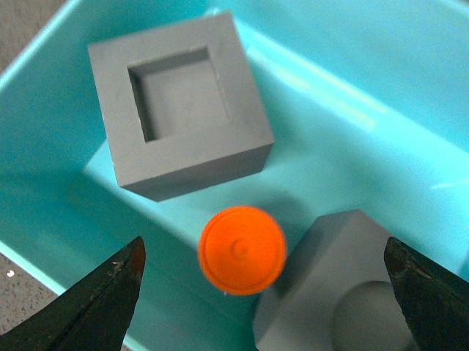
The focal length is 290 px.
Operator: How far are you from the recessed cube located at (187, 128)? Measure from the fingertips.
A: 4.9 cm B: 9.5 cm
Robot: B
